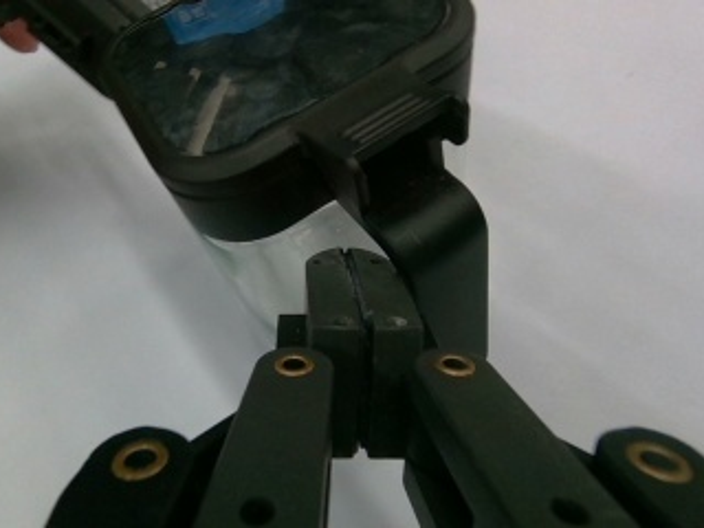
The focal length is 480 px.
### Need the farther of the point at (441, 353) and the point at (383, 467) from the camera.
point at (383, 467)

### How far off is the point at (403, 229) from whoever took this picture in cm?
10

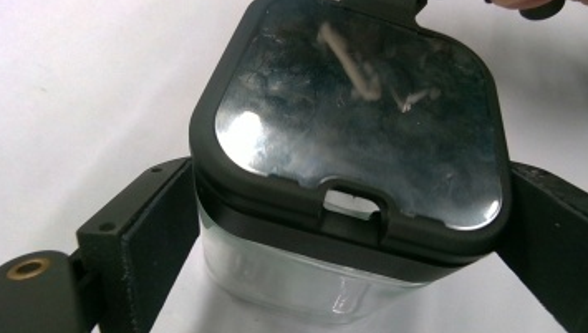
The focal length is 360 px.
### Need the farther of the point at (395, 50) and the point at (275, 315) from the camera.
point at (275, 315)

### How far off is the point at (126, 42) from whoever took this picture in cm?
21

